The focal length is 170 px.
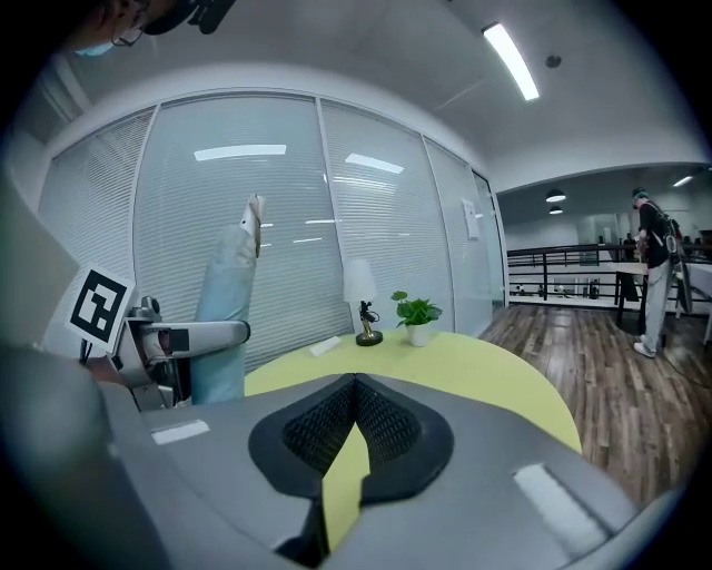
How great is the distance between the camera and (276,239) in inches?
31.24

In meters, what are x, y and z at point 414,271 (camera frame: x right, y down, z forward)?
(0.456, -0.118, 1.258)

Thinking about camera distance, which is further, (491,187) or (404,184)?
(491,187)

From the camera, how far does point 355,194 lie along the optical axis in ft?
3.282

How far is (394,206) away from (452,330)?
4.310 ft

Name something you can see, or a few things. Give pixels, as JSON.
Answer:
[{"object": "umbrella", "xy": [225, 295]}]

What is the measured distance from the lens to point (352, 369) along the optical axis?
0.576m

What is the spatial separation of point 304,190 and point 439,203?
1.292 m

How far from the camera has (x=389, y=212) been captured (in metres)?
1.138

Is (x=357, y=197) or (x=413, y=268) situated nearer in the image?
(x=357, y=197)

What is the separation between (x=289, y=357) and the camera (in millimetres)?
735

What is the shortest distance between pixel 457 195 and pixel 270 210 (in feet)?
6.417

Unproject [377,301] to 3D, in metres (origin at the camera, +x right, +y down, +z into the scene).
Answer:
(0.145, 0.098, 1.093)

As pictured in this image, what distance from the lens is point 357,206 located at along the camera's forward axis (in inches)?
39.81

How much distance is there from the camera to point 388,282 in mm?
1137

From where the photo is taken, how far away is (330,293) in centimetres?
94.2

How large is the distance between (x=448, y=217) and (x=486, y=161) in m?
2.394

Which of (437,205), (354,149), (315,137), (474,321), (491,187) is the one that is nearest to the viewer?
(315,137)
